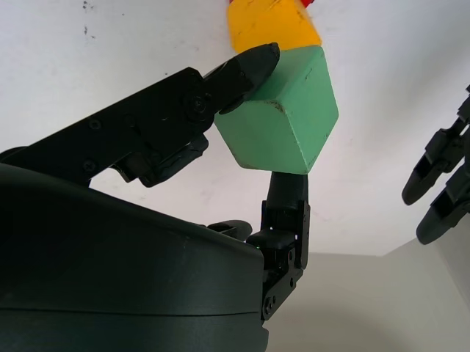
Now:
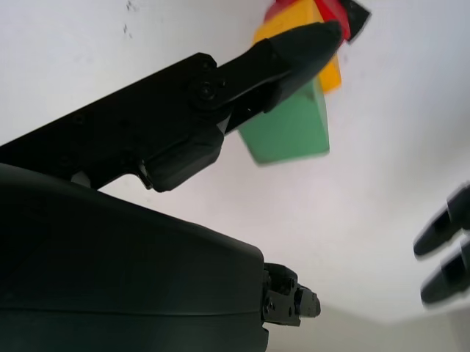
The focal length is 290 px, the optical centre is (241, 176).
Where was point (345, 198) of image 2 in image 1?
[330, 152]
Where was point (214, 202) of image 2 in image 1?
[207, 185]
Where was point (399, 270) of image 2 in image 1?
[388, 207]
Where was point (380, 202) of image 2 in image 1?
[362, 148]
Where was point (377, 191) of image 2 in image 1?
[358, 139]
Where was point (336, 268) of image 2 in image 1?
[332, 219]
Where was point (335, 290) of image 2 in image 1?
[333, 240]
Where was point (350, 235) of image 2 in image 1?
[340, 186]
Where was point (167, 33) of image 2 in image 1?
[131, 27]
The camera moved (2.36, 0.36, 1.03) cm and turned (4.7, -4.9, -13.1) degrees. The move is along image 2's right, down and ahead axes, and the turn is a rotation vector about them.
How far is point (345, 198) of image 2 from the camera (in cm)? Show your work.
Match in image 1: (330, 152)
Lens distortion: small
With the camera's turn undone = (330, 152) rotated by (-4.7, 4.9, 13.1) degrees = (358, 200)
Parallax in x = 358 - 345 = 13 px
Pixels from centre = 358 - 241 = 117 px
Depth = (focal length * move right - pixels from centre * move ahead) / parallax = (290 * 2.36 - 117 * 1.03) / 13 = (684.4 - 120.51) / 13 = 563.89 / 13 = 43.4 cm
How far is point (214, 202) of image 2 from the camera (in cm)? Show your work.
Match in image 1: (207, 185)
Lens distortion: small
With the camera's turn undone = (207, 185) rotated by (-4.7, 4.9, 13.1) degrees = (228, 203)
Parallax in x = 228 - 214 = 14 px
Pixels from centre = 228 - 241 = -13 px
Depth = (focal length * move right - pixels from centre * move ahead) / parallax = (290 * 2.36 - (-13) * 1.03) / 14 = (684.4 - (-13.39)) / 14 = 697.79 / 14 = 49.8 cm
